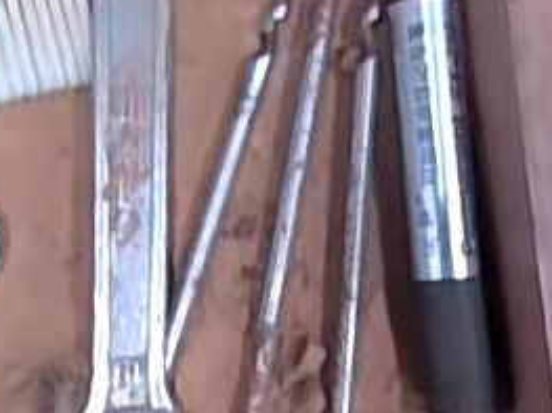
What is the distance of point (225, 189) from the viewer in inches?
12.33

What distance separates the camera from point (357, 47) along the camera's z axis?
12.55 inches

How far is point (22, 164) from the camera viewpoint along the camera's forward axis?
306mm

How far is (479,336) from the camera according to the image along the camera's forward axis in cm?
30.5

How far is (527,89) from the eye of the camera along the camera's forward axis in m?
0.291

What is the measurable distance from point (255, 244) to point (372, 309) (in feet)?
0.117

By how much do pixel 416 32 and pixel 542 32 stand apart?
0.110 ft

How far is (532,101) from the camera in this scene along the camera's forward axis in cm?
29.0

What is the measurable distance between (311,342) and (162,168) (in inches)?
2.34

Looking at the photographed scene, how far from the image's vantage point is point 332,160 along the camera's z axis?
0.320 metres

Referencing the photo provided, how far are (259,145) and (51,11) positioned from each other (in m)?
0.065

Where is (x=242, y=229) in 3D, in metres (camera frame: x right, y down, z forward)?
(-0.009, 0.006, 0.316)

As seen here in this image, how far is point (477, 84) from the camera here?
0.311 metres

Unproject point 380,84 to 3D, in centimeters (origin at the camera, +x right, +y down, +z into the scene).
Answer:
(2.8, -3.3, 31.9)

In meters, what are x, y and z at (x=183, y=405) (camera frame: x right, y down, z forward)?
(-0.024, 0.051, 0.306)

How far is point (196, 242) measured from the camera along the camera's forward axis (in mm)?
309

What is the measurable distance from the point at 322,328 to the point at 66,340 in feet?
0.217
